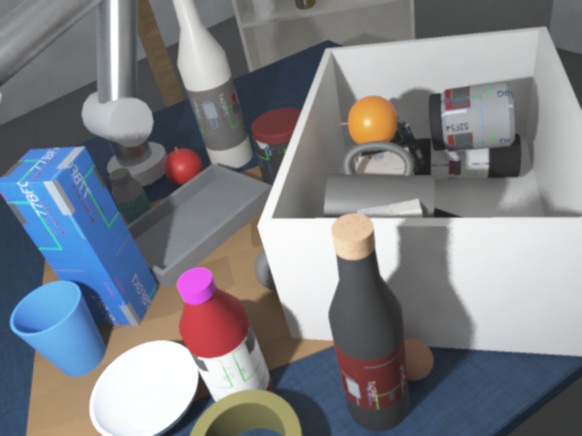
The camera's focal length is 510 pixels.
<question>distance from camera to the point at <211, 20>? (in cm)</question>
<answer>About 427.3 cm.</answer>
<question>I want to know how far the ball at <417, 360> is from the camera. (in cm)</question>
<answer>About 48.5 cm.</answer>
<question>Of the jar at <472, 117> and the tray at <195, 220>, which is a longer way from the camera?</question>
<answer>The tray.</answer>
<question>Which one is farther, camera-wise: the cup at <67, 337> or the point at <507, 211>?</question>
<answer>The point at <507, 211>.</answer>
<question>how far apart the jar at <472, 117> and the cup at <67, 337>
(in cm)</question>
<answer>About 53.1 cm.</answer>
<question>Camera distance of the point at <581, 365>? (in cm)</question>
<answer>About 49.0 cm.</answer>
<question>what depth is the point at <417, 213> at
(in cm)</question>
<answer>About 50.9 cm.</answer>
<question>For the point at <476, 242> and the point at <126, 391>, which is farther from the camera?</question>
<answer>The point at <126, 391>.</answer>
